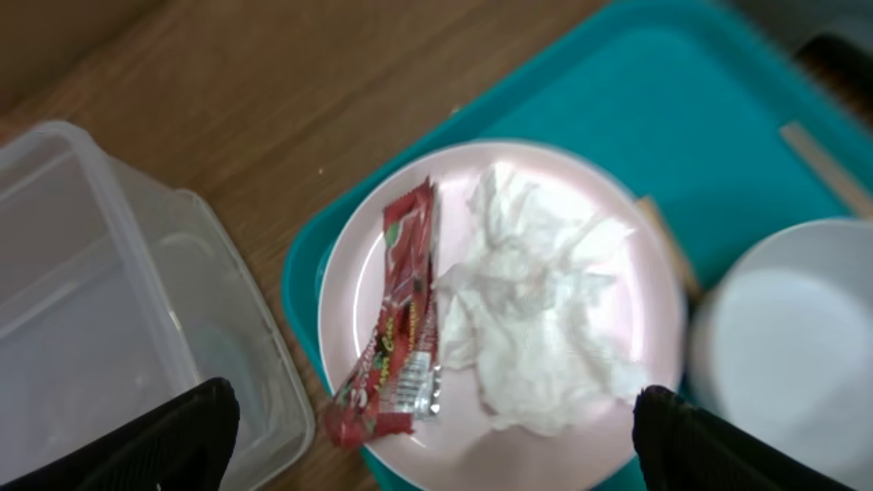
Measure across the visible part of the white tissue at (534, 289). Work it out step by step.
Real size: about 13.7 cm
Edges: (524, 178), (548, 434)
Size in pixels = sqrt((548 - 524)^2 + (434 - 178)^2) = 257 px
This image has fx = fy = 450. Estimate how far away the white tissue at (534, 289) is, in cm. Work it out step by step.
Distance = focal length * real size / size in pixels = 450 * 13.7 / 257 = 24.0 cm
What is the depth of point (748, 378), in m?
0.21
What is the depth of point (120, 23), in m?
0.34
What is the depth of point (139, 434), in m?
0.07
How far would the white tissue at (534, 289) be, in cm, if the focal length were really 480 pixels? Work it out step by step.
Distance = focal length * real size / size in pixels = 480 * 13.7 / 257 = 25.6 cm
